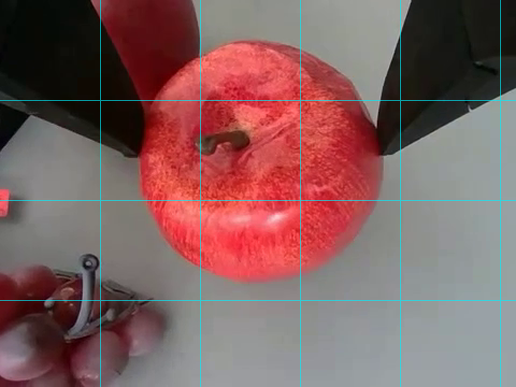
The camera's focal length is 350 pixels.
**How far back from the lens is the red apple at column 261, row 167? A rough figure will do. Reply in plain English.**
About 3 inches.

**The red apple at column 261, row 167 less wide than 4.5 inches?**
yes

